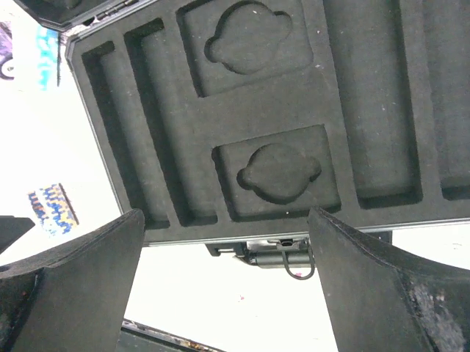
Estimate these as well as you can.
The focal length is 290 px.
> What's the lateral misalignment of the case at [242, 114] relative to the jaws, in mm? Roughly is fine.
From here, 10mm right.
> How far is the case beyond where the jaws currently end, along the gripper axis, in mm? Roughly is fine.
About 95mm, forward only.
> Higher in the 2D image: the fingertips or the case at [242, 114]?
In the 2D image, the case at [242, 114] appears higher than the fingertips.
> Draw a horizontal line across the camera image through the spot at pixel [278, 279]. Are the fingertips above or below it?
In the camera image, the fingertips are above the spot at pixel [278, 279].
